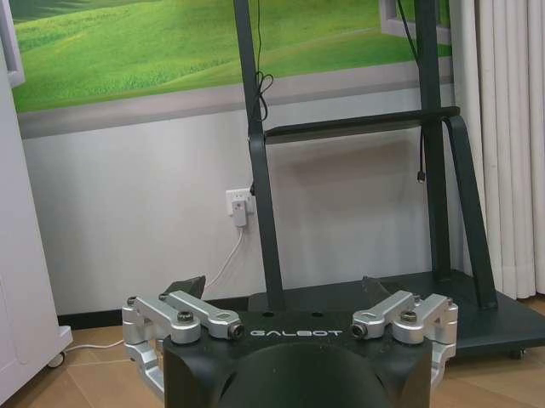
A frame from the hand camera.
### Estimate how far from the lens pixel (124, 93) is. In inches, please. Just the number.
43.0

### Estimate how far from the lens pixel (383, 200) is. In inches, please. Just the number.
44.1

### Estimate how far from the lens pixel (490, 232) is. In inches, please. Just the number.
38.2

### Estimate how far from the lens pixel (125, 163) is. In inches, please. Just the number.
44.1

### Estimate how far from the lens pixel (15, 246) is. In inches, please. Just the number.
31.9

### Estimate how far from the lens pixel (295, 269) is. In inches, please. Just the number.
45.3

